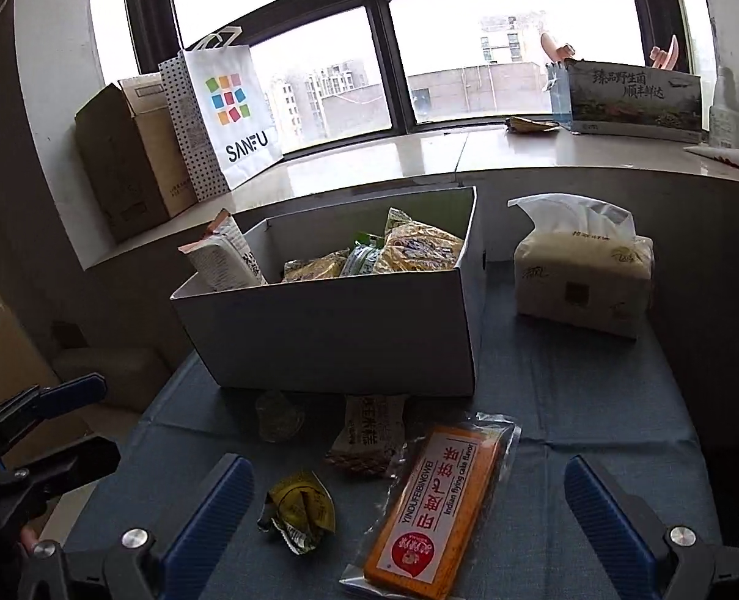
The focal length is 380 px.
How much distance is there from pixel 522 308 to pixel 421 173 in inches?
8.87

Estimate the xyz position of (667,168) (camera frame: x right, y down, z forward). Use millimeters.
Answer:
(380, -192, 357)

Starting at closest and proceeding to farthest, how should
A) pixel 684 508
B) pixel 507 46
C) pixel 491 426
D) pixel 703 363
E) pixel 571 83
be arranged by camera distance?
pixel 684 508 → pixel 491 426 → pixel 703 363 → pixel 571 83 → pixel 507 46

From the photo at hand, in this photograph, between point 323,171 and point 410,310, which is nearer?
point 410,310

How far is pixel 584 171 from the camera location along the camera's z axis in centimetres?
39.0

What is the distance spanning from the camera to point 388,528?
0.204 metres

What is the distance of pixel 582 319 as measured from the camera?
1.056 ft

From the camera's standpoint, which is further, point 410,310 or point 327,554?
point 410,310

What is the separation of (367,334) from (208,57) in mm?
901

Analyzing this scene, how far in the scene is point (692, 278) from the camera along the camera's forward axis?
0.386m

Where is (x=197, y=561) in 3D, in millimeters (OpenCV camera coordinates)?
(-43, 60, 67)

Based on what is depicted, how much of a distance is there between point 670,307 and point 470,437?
415 mm

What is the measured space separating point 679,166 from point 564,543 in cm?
49.9

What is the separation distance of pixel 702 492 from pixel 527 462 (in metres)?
0.138

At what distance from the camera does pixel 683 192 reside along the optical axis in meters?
0.344

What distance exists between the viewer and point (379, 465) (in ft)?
0.840

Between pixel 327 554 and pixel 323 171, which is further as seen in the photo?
pixel 323 171

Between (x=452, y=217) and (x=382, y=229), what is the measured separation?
87 millimetres

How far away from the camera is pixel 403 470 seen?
24.7 cm

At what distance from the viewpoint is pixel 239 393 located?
1.258ft

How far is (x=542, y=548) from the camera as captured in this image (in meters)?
0.171

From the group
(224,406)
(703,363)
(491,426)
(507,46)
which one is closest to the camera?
(491,426)

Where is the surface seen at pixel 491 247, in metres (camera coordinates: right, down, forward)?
(0.160, -0.073, 0.482)
